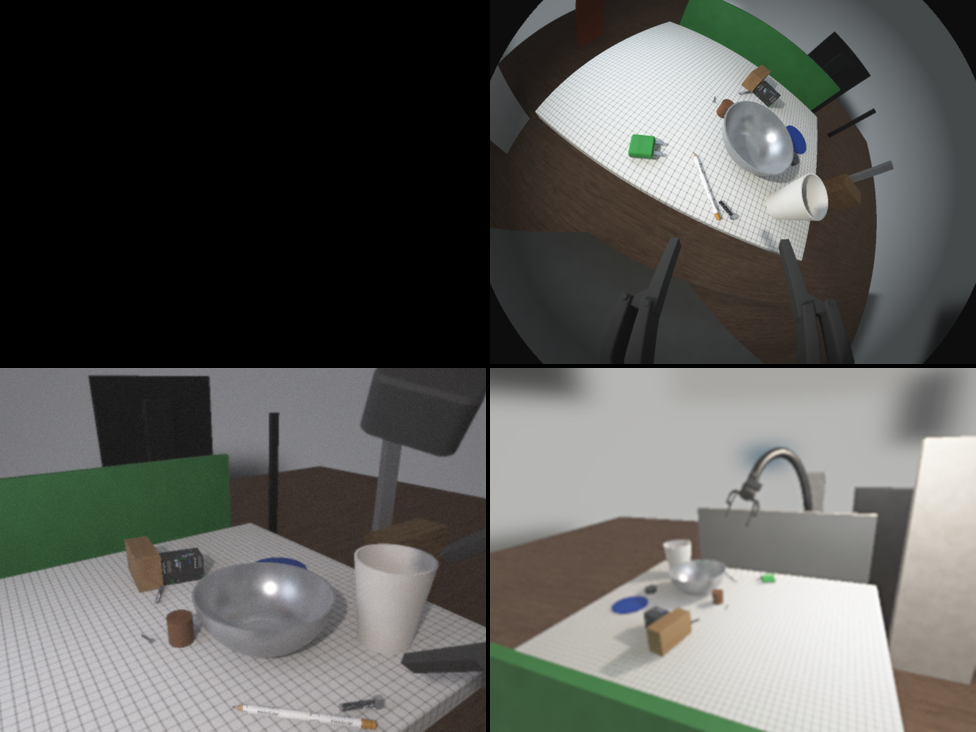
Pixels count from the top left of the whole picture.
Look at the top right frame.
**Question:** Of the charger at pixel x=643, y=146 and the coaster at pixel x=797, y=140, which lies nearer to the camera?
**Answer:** charger

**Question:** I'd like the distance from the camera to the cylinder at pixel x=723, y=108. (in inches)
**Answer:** 13.3

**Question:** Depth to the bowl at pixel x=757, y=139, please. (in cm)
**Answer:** 39.1

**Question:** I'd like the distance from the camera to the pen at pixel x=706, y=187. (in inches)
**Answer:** 11.6

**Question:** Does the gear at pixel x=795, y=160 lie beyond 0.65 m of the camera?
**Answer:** nope

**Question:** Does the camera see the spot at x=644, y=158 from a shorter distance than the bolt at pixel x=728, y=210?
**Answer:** yep

